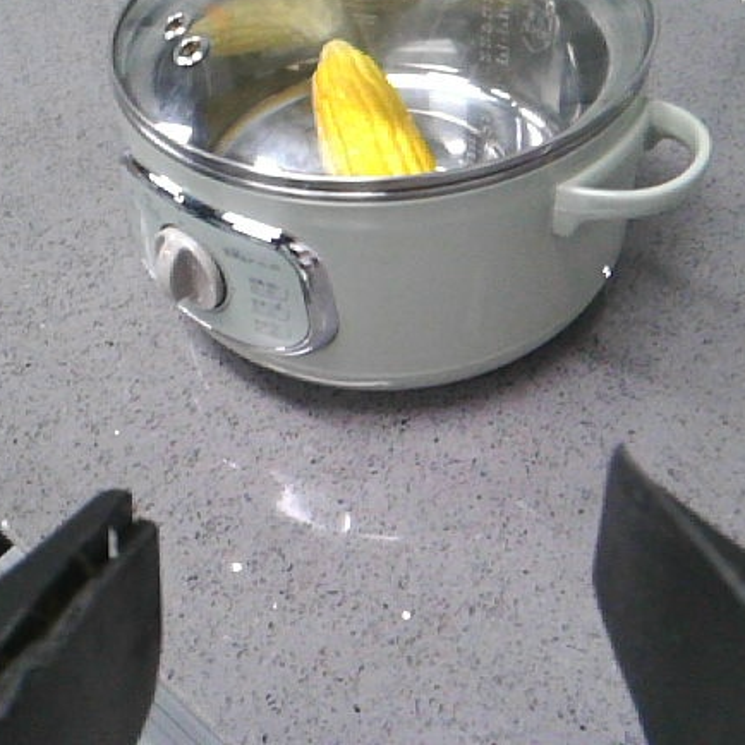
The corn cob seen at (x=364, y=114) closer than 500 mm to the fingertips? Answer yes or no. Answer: Yes.
